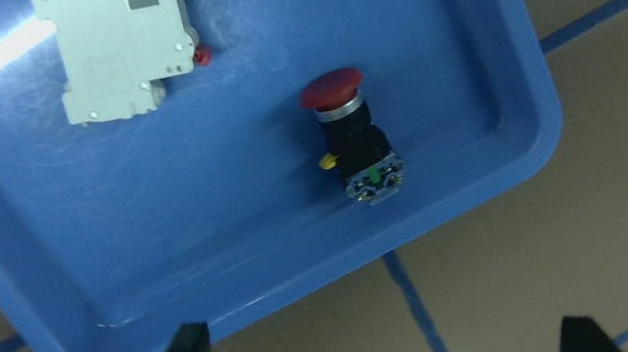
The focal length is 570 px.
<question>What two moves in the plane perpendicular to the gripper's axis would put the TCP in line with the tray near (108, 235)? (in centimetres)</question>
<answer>left 14.1 cm and down 2.1 cm</answer>
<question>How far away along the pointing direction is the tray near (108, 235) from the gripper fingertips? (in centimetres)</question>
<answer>15.8 cm</answer>
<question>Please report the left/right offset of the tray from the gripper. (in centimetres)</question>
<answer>left 14.1 cm</answer>
